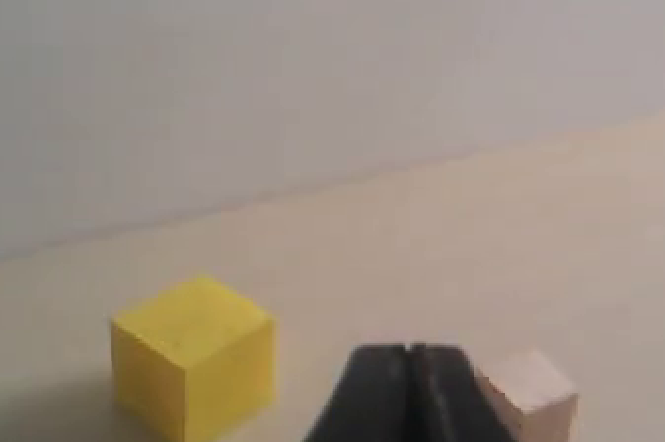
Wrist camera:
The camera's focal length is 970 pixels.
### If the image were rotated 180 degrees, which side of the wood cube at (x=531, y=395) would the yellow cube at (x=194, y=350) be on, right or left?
Right.

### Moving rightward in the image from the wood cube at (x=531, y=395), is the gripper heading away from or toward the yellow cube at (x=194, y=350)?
Away from.

